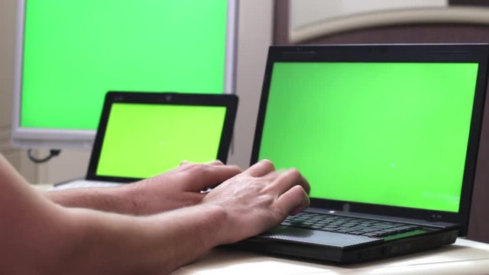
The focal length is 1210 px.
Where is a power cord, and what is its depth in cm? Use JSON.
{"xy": [43, 159], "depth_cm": 249.4}
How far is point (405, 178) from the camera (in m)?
1.813
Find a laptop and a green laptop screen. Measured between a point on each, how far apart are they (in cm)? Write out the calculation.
Laptop: pixel (157, 134), depth ≈ 220.1 cm
Green laptop screen: pixel (373, 130), depth ≈ 186.1 cm
Difference across the image ≈ 35.7 cm
Depth difference = 220.1 - 186.1 = 34.0 cm
Distance = √(difference across the image² + depth difference²) = √(35.7² + 34.0²) = 49.3 cm
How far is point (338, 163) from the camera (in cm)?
188.5
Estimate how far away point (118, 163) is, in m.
2.220
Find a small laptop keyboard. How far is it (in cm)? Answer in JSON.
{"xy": [347, 224], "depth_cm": 169.8}
